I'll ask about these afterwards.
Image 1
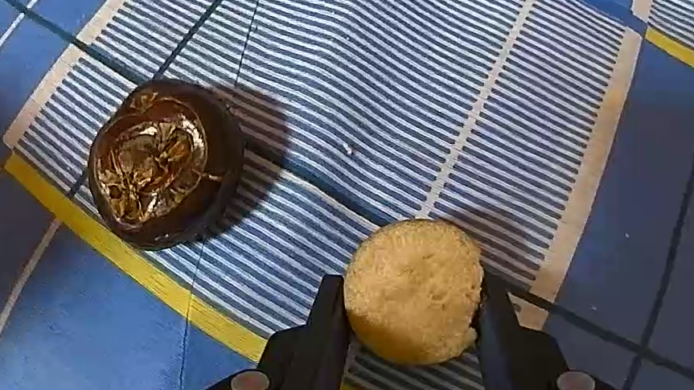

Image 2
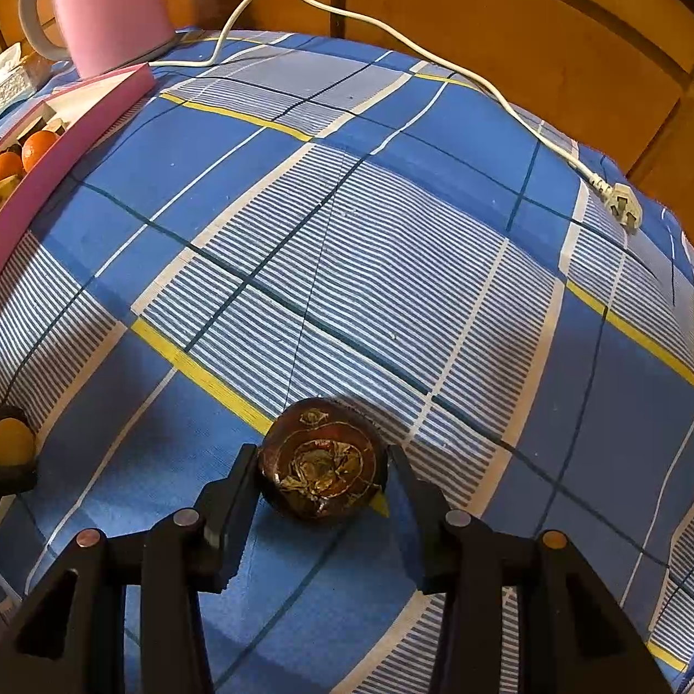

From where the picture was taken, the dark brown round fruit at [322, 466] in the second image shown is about 10.2 cm away.
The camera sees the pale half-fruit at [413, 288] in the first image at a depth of 10.4 cm.
